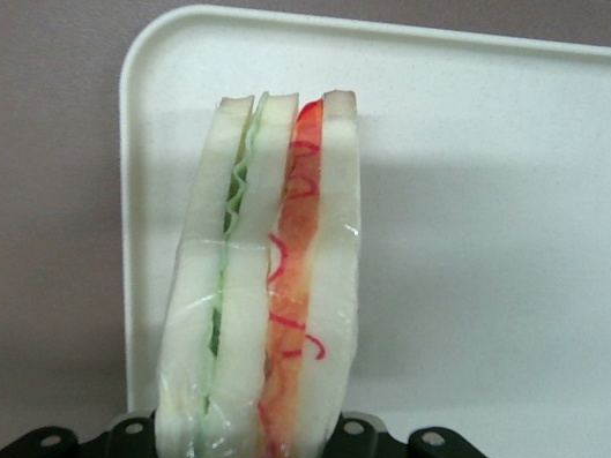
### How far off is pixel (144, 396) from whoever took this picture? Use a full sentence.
The camera sees pixel (144, 396) at a depth of 22 cm.

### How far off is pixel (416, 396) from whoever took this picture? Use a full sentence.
The camera sees pixel (416, 396) at a depth of 24 cm.

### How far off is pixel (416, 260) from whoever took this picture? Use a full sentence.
The camera sees pixel (416, 260) at a depth of 22 cm.

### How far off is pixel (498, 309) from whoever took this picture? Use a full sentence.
The camera sees pixel (498, 309) at a depth of 23 cm.

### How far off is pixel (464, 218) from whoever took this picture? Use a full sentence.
The camera sees pixel (464, 218) at a depth of 21 cm.

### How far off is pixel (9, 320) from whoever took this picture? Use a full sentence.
The camera sees pixel (9, 320) at a depth of 21 cm.

